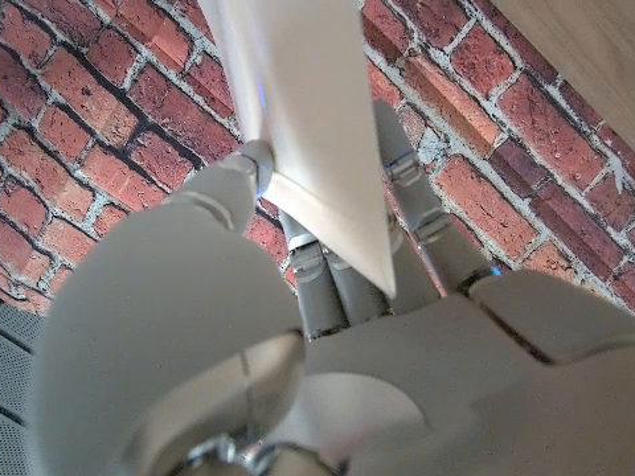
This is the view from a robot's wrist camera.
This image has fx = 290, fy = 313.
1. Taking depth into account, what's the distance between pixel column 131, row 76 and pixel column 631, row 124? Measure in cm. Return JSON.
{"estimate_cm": 72.7}
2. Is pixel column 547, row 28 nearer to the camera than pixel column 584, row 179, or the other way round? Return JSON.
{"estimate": "pixel column 547, row 28"}
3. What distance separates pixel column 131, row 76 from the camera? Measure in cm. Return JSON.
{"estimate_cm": 46.8}
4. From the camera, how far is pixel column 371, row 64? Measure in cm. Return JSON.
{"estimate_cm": 43.4}
